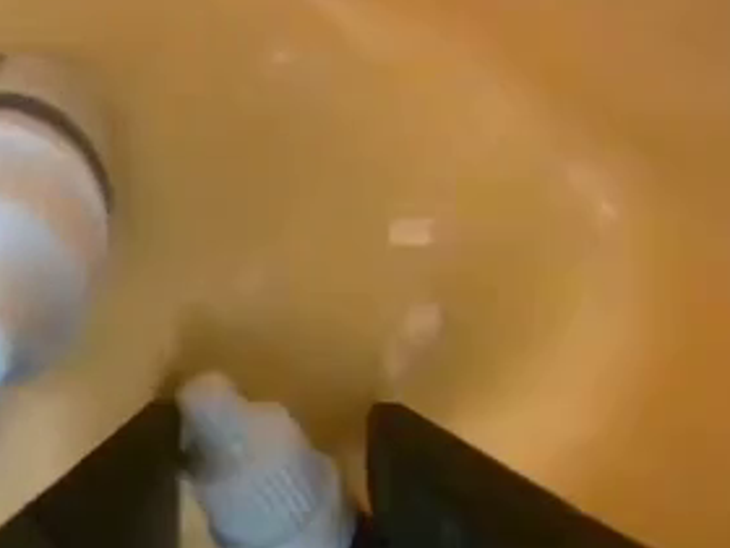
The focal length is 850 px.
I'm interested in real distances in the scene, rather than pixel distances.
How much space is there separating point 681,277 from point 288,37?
59mm

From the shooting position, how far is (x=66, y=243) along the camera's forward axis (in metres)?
0.06

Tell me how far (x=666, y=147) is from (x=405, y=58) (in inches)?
1.37

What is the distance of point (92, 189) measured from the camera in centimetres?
6.7

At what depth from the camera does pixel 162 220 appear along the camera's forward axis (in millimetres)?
97

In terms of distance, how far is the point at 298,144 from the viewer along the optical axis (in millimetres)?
98

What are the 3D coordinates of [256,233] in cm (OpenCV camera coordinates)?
(-1.3, -0.5, 10.1)

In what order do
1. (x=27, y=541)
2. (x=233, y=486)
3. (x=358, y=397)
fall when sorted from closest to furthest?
(x=27, y=541) → (x=233, y=486) → (x=358, y=397)

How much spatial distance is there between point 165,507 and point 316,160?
0.04 meters

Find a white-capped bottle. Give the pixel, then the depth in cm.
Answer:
(272, 507), 9.2 cm

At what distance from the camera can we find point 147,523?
0.07 m

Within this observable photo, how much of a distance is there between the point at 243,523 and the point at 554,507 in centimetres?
3.3

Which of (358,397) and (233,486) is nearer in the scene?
(233,486)

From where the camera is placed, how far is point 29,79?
7.9 centimetres

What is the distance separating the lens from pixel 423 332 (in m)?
0.11

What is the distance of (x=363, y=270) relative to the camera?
0.348 feet

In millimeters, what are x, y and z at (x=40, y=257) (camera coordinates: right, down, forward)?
(-23, -1, 57)
